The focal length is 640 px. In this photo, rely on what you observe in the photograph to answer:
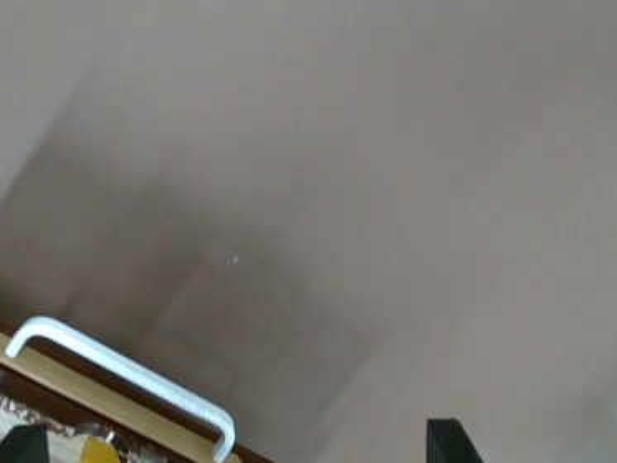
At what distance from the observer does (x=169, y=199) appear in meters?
0.536

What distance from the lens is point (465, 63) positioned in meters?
0.527

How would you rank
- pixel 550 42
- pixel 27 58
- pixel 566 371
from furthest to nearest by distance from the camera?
pixel 566 371 → pixel 550 42 → pixel 27 58

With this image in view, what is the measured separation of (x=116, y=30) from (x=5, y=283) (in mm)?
238

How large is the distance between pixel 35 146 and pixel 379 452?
435 mm

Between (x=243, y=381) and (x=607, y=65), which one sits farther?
(x=243, y=381)

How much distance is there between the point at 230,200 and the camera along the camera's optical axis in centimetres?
54.3

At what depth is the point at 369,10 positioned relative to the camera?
50.2 cm

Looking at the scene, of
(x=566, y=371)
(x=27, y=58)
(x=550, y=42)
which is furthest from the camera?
(x=566, y=371)

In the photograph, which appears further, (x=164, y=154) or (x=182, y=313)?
(x=182, y=313)

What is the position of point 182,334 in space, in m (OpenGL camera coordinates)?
(-0.114, -0.093, -0.581)

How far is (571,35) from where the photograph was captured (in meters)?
0.529

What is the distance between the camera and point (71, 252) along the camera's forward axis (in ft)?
1.775

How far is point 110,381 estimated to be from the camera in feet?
1.513

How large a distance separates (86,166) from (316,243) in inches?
8.10

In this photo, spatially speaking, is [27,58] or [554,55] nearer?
[27,58]

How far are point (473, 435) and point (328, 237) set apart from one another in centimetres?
26.6

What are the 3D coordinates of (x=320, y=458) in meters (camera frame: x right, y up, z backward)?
(0.011, -0.225, -0.645)

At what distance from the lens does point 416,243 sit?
1.895 feet

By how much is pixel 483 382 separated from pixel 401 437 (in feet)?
0.321

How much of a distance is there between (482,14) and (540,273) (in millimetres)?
244

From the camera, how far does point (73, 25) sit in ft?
1.571

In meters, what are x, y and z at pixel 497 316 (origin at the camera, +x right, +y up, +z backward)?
(0.177, -0.079, -0.614)
